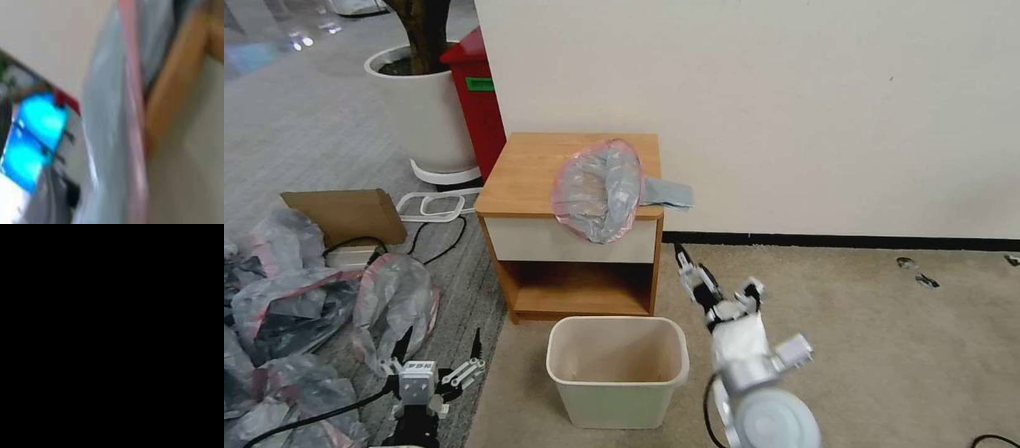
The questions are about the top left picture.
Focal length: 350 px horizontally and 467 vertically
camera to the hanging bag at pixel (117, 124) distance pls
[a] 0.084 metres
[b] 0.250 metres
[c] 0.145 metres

b

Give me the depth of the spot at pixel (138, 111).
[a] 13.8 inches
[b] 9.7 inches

b

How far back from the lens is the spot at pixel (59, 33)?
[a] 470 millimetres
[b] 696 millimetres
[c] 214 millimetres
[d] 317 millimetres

b

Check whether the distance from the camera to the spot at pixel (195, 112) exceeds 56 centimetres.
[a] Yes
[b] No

b

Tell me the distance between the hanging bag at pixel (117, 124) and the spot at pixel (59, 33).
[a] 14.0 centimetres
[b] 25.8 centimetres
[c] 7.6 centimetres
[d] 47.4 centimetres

d

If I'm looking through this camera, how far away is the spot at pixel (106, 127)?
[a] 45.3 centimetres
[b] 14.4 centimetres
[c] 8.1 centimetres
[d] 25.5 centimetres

d

